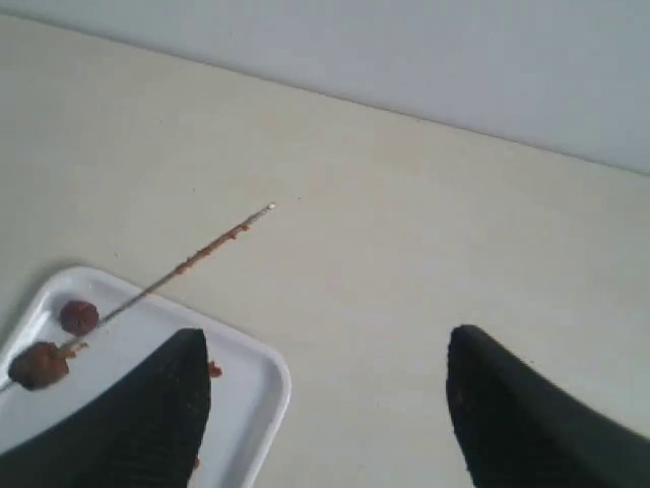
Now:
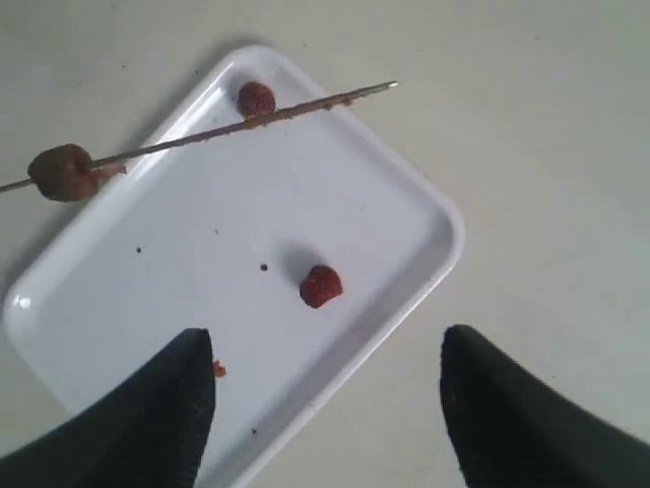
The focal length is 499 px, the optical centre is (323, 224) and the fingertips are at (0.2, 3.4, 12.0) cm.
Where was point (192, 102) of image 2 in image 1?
[20, 332]
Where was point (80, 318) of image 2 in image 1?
out of view
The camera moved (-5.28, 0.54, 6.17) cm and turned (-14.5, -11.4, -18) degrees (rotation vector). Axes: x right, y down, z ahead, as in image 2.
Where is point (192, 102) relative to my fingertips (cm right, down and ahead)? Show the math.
In image 1: (20, 332)
Lens distortion: small
Corrected for the turn = (20, 332) rotated by (14.5, 11.4, 18) degrees = (144, 127)
Parallax in x = 144 - 192 = -48 px
Pixels from centre = 144 - 323 = -179 px
Depth = (focal length · move right - pixels from centre · move ahead) / parallax = (499 · (-5.28) - (-179) · 6.17) / (-48) = (-2634.72 - (-1104.43)) / (-48) = -1530.29 / (-48) = 31.9 cm
Right of the camera = (x - centre x) · depth / focal length = (192 - 323) · 31.9 / 499 = -8.4 cm
Down from the camera = (y - centre y) · depth / focal length = (102 - 224) · 31.9 / 499 = -7.8 cm
From the fingertips = (right, down, depth) - fingertips = (-8.4, -7.8, 31.9) - (0.2, 3.4, 12.0) = (-8.6, -11.2, 19.9) cm
Between the fingers? no
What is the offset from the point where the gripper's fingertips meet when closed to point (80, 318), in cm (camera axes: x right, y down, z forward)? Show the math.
In image 1: out of view, so can't triangulate
Depth ≈ 33.1 cm
Right of the camera ≈ -15.9 cm
Down from the camera ≈ 6.2 cm
From the fingertips = (right, down, depth) - fingertips = (-15.9, 6.2, 33.1) - (0.2, 3.4, 12.0) = (-16.1, 2.8, 21.1) cm
Between the fingers? no
